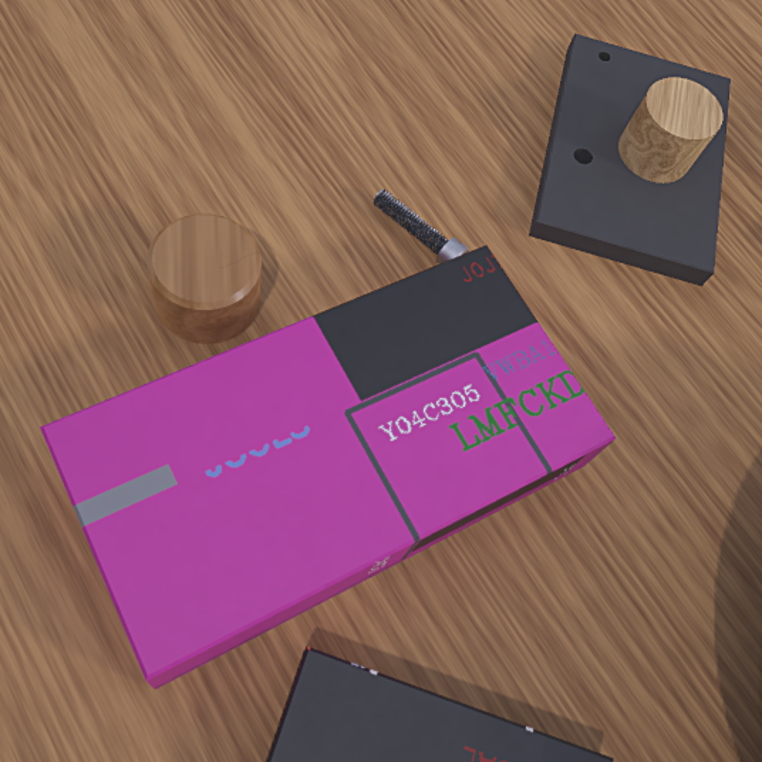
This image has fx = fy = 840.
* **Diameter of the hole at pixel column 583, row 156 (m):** 0.006 meters
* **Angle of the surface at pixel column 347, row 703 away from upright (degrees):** 90°
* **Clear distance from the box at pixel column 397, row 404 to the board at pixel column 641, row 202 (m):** 0.029 meters
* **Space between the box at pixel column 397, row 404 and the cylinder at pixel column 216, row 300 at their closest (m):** 0.013 meters
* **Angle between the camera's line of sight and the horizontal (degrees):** 64°
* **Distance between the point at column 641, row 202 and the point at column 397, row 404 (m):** 0.116 meters
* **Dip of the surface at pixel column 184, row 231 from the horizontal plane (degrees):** 0°
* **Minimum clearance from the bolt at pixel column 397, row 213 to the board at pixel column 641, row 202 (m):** 0.024 meters
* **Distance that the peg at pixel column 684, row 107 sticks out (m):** 0.021 meters
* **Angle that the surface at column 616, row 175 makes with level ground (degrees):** 0°
